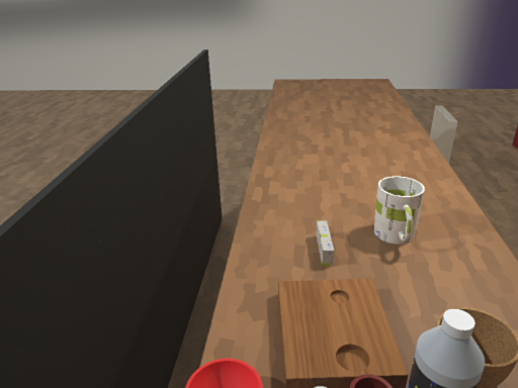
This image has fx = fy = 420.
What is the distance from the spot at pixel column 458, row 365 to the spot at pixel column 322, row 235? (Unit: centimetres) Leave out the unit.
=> 39
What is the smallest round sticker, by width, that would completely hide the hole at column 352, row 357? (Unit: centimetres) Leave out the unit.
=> 4
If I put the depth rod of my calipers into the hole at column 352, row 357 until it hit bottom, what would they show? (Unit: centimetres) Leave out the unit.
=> 1
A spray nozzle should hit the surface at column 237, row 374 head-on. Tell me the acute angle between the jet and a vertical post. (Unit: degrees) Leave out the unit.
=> 56
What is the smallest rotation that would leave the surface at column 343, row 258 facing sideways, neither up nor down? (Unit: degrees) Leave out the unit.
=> 90
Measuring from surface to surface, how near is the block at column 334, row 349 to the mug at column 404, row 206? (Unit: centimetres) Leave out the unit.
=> 13
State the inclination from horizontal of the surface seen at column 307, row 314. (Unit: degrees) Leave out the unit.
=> 0
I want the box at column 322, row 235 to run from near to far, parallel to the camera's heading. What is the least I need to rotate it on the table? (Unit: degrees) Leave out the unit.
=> 1
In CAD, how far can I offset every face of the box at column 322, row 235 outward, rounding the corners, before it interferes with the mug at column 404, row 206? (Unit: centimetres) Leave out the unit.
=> 10
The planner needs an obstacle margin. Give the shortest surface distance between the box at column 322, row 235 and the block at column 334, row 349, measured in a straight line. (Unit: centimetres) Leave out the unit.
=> 7
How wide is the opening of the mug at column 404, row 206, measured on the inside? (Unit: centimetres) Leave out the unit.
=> 8
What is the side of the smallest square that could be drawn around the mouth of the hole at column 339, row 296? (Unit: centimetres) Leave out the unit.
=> 3
